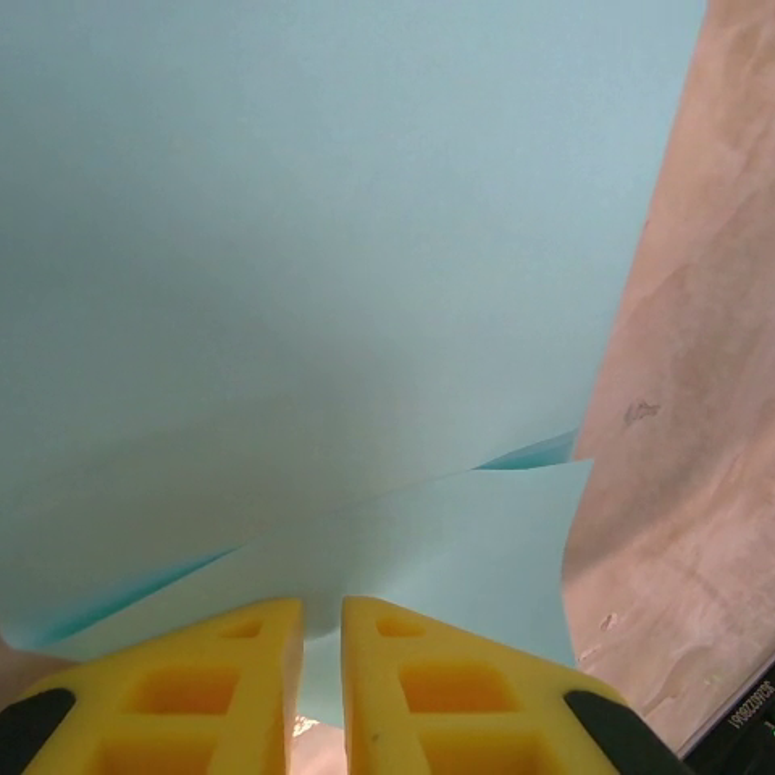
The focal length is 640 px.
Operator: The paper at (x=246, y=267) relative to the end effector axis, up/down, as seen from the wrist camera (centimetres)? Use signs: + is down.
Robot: -5.4
